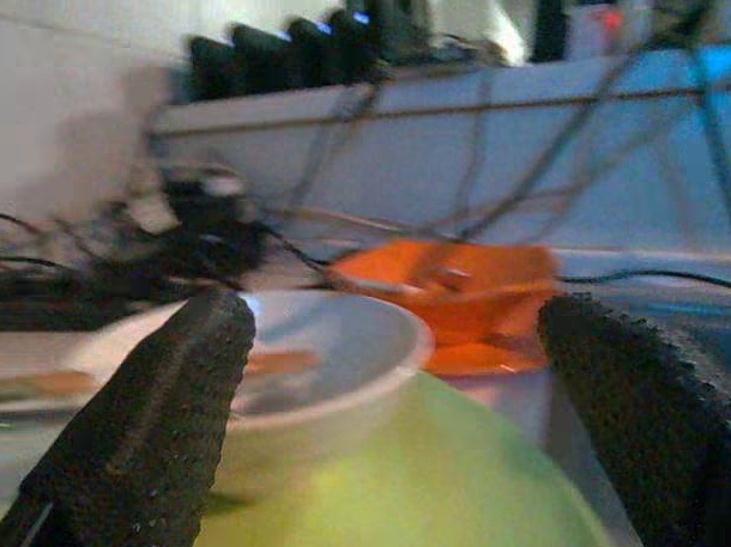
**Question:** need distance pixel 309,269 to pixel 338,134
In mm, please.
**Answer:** Best guess: 186 mm.

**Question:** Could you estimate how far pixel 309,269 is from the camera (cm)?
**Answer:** Close to 66 cm.

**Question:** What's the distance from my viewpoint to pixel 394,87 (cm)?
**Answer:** Depth: 58 cm.

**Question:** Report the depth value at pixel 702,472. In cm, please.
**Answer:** Depth: 6 cm.

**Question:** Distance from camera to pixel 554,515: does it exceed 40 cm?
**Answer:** no

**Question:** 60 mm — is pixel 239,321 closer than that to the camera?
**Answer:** no

